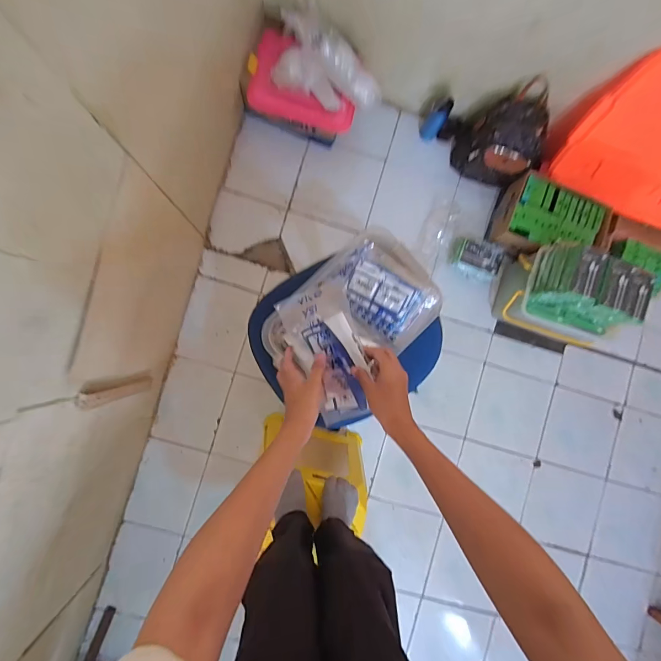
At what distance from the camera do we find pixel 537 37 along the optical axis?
37.97 inches

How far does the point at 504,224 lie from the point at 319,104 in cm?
72.4

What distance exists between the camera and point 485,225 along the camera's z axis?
52.16 inches

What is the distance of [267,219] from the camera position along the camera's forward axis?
132.0cm

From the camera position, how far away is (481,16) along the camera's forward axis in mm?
1038

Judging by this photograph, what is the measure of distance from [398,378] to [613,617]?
5.243 ft

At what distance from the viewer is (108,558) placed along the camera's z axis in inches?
45.65

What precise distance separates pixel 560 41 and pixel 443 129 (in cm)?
41.3

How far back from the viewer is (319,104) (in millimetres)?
1154

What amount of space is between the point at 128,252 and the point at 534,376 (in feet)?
4.467

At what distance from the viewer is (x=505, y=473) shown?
1326 mm

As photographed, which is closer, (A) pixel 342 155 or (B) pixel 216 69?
(B) pixel 216 69

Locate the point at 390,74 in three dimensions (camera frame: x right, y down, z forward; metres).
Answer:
(0.196, -0.837, 1.209)

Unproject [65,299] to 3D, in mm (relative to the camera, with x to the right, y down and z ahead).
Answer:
(-467, -54, 653)

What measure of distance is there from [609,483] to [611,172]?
1095 mm

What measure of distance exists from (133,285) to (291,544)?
25.22 inches

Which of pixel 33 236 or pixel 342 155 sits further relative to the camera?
pixel 342 155

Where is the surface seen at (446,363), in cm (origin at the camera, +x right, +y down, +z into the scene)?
(42.8, 12.3, 136.1)

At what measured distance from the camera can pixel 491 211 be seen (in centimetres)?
132.8

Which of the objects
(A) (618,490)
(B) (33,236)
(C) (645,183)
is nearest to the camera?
(B) (33,236)

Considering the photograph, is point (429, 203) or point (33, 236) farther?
point (429, 203)

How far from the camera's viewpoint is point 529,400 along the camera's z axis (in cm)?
136.9

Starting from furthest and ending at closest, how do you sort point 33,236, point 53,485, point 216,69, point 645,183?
1. point 645,183
2. point 216,69
3. point 53,485
4. point 33,236
